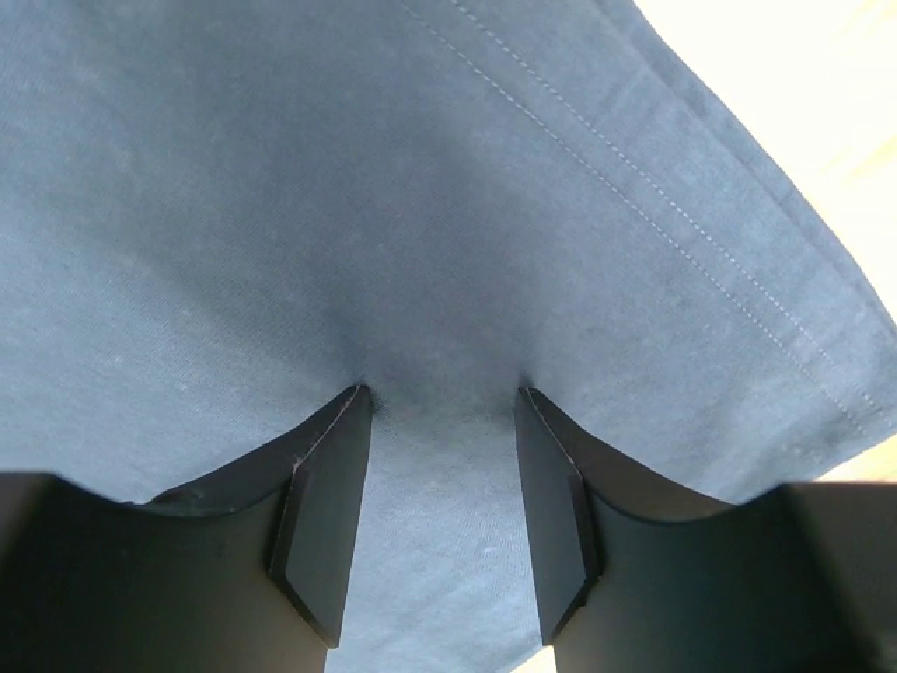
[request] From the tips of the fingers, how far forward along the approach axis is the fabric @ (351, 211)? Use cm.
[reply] About 2.1 centimeters
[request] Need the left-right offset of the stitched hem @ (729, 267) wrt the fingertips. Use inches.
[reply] 2.8 inches right
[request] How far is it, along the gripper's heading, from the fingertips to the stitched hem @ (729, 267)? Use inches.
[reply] About 0.7 inches
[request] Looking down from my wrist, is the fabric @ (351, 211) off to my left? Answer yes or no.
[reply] Yes
